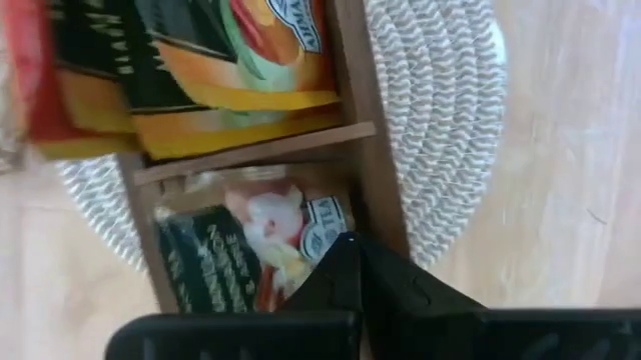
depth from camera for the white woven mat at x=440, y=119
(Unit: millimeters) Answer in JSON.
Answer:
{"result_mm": 140}
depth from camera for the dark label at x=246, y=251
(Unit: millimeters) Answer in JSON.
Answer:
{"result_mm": 102}
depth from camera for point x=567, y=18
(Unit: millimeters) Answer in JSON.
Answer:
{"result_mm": 141}
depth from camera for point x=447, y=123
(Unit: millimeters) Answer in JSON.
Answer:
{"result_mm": 141}
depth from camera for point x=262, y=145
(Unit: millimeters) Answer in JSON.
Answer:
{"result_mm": 96}
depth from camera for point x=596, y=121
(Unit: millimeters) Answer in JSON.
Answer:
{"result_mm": 147}
